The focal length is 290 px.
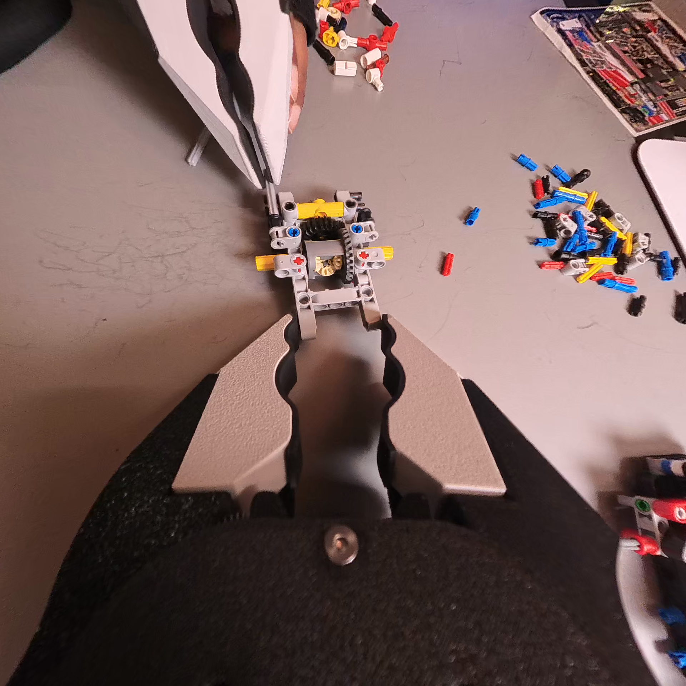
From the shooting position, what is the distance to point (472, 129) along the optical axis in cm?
22.4

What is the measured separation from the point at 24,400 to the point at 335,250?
154mm

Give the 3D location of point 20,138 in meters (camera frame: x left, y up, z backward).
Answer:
(0.181, 0.114, -0.161)

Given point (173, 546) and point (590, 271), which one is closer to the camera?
point (173, 546)

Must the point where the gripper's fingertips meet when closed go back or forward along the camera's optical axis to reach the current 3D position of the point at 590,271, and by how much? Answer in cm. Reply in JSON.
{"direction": "forward", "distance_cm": 4.0}

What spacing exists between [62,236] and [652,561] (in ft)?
1.132

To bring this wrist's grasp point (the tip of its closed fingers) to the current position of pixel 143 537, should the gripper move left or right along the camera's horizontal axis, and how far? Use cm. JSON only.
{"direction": "left", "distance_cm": 3.7}

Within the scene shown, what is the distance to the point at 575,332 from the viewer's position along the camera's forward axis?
0.597 feet

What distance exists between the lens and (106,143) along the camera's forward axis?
6.67 inches

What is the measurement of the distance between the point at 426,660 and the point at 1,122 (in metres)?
0.291

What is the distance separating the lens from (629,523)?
0.494 feet

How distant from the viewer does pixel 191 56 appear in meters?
0.128

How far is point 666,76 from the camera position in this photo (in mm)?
293

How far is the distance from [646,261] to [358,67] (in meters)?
0.255

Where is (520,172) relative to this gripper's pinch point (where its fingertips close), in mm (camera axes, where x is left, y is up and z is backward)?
(-134, 115, -65)

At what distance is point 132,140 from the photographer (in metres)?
0.172

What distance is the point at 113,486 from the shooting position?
2.44 inches

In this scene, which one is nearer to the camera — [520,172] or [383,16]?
[520,172]

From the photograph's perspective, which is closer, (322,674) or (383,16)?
(322,674)

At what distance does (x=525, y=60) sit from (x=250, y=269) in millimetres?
323

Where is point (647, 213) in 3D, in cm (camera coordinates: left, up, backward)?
(-24.0, 10.2, -22.7)

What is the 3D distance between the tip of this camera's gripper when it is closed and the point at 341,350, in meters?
0.019

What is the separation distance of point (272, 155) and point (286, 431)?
13.9cm

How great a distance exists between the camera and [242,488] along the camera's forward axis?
0.206 feet

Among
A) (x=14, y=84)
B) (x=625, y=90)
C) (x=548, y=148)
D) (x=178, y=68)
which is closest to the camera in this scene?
(x=178, y=68)

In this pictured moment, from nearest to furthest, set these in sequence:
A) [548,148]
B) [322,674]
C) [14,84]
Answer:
[322,674] → [14,84] → [548,148]

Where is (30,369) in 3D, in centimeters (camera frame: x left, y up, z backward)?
(14.0, -1.2, -12.9)
